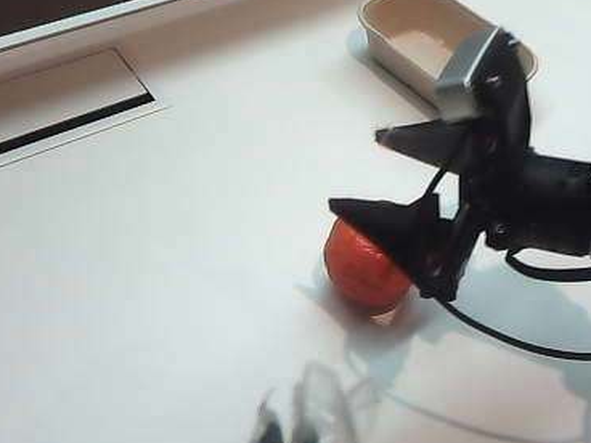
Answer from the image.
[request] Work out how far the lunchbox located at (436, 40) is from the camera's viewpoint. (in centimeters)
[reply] It's roughly 75.7 cm from the lens.
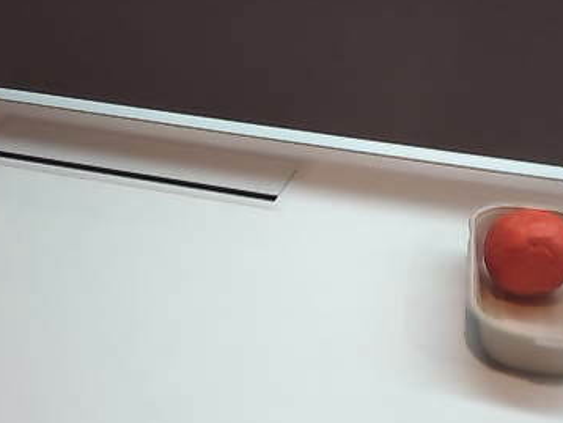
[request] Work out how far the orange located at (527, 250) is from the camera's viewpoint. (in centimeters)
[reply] It's roughly 55.0 cm from the lens.
